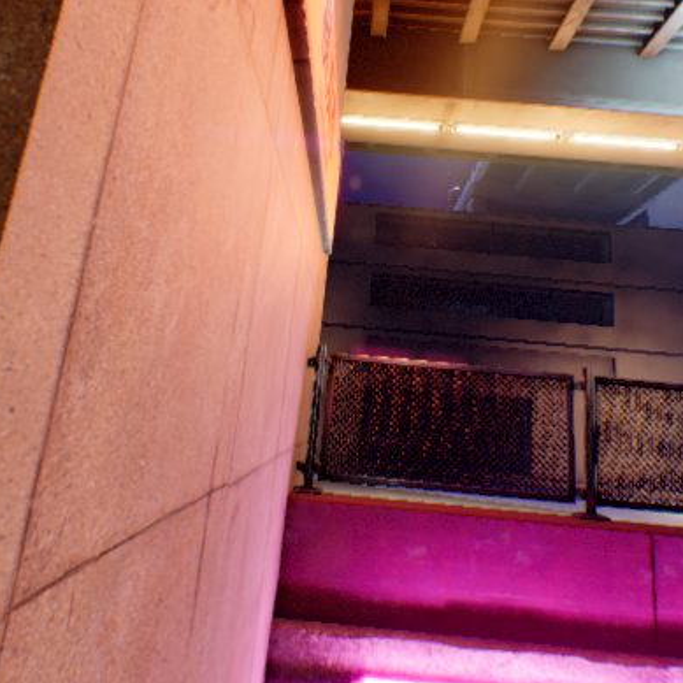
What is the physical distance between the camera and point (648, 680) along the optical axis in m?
4.43

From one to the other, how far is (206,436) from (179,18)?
4.03ft

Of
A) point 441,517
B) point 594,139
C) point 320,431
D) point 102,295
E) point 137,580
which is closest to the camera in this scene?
point 102,295

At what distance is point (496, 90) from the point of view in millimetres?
10220

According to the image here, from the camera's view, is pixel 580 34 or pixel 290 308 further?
pixel 580 34

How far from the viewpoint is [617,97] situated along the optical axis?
1017cm

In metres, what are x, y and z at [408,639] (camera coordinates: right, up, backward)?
(0.50, -2.15, -4.50)

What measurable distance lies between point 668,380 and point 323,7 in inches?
1062

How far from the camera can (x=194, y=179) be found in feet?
4.61

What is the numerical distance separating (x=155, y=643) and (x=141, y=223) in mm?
1115

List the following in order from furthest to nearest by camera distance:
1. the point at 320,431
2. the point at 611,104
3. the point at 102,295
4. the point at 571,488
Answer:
the point at 320,431 > the point at 611,104 > the point at 571,488 > the point at 102,295

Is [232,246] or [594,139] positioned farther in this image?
[594,139]

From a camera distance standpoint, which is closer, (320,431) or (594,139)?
(594,139)

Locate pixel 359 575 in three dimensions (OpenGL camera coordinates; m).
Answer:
(0.14, -1.80, -4.75)

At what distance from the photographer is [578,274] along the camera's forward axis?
26.0 m

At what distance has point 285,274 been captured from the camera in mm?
3328

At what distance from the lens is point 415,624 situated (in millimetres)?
4706

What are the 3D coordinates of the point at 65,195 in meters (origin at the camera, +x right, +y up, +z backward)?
(-0.41, 0.22, -0.82)

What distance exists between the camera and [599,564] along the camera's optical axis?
4.73m

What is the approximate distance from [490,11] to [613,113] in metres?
3.07

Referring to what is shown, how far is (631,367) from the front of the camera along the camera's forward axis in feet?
83.6

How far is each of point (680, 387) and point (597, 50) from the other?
803 centimetres

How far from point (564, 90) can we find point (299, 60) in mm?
9394
